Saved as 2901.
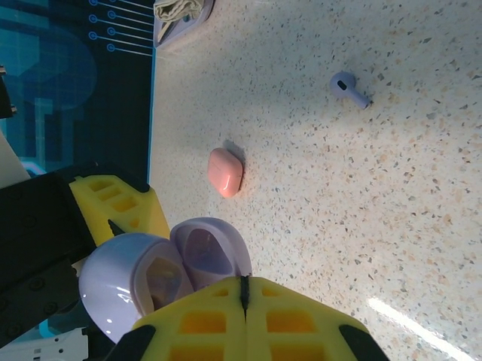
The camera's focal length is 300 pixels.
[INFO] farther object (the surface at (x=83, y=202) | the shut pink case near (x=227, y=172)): shut pink case near (x=227, y=172)
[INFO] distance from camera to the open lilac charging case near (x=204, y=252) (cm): 10
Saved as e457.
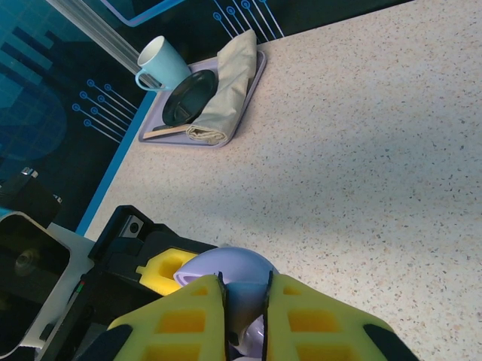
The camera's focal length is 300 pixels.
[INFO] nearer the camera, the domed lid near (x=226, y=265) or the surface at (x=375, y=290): domed lid near (x=226, y=265)
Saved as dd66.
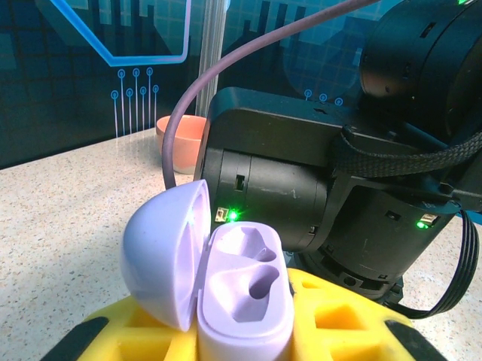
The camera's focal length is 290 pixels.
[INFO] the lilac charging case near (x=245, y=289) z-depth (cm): 7
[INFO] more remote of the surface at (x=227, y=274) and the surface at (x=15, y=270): surface at (x=15, y=270)
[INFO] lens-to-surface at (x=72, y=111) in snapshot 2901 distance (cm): 69
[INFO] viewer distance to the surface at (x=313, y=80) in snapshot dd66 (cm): 66
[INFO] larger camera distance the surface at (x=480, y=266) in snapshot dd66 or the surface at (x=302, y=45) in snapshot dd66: surface at (x=302, y=45) in snapshot dd66
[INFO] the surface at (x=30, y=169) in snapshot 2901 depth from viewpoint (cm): 67
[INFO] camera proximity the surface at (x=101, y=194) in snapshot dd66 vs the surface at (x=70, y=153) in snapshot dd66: surface at (x=101, y=194) in snapshot dd66
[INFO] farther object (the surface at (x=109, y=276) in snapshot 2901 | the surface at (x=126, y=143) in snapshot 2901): surface at (x=126, y=143) in snapshot 2901
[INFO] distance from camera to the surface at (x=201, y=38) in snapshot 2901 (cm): 42
